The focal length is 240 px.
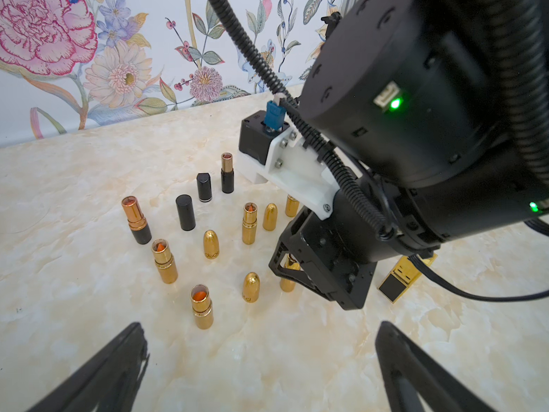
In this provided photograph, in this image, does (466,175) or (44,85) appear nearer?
(466,175)

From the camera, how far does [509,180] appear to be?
88 mm

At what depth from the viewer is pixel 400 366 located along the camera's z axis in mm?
84

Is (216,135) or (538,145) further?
(216,135)

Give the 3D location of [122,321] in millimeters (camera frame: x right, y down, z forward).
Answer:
(-158, 112, 237)

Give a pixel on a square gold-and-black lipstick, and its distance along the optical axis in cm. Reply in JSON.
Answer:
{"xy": [396, 283], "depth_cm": 27.7}

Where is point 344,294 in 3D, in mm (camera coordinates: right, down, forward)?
(45, 54, 158)

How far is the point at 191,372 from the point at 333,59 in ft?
0.834

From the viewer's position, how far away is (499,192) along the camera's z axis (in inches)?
3.60

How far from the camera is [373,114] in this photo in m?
0.074

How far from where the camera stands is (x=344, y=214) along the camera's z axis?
16.0 centimetres

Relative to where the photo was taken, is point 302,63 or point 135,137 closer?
point 135,137

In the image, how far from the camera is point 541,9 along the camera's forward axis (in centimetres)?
5.9

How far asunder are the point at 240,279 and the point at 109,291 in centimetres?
14.6

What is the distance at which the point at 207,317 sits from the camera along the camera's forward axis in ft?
0.741

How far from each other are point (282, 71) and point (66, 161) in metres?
0.605

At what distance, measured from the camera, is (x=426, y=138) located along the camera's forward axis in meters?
0.080

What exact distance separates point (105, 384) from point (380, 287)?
29.2 cm
